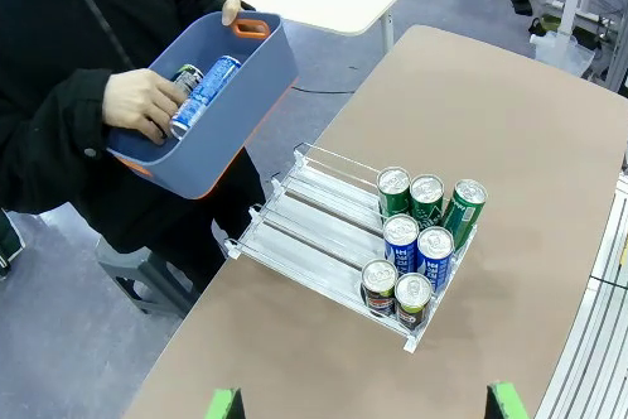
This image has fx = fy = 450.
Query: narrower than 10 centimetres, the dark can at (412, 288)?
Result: Yes
